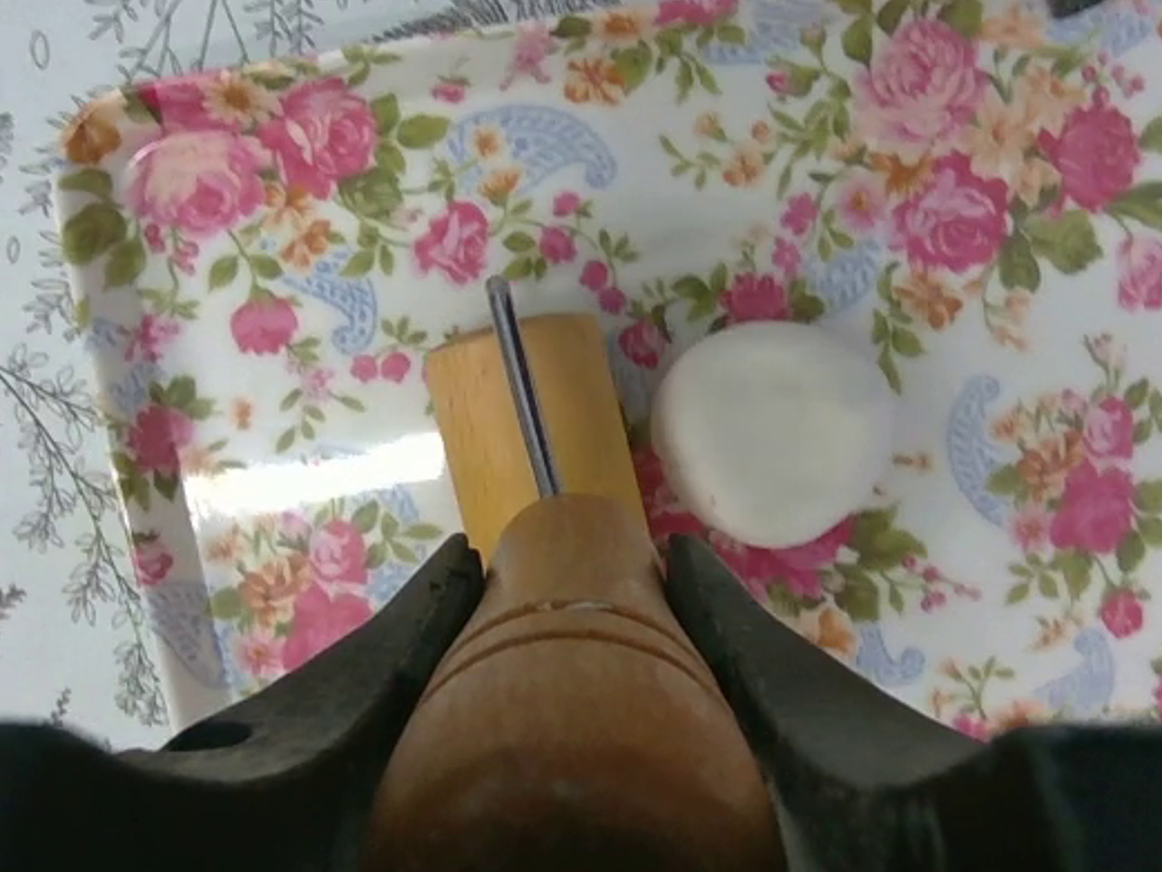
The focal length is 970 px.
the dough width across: 2.3 inches
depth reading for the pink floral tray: 9.5 inches
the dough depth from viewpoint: 9.1 inches
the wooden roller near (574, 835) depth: 2.7 inches
